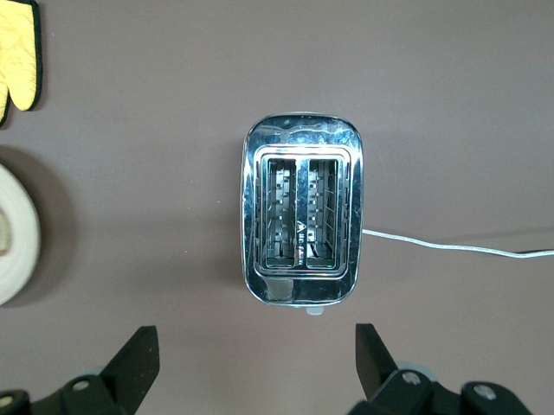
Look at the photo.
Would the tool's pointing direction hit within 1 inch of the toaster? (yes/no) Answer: No.
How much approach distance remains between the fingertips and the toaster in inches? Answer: 10.5 inches.
